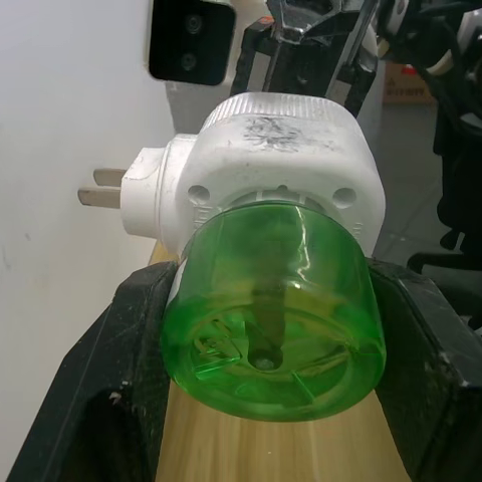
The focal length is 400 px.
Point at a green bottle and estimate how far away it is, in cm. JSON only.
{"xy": [273, 336], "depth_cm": 7.2}
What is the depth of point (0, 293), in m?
0.255
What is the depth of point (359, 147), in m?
0.097
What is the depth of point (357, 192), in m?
0.090
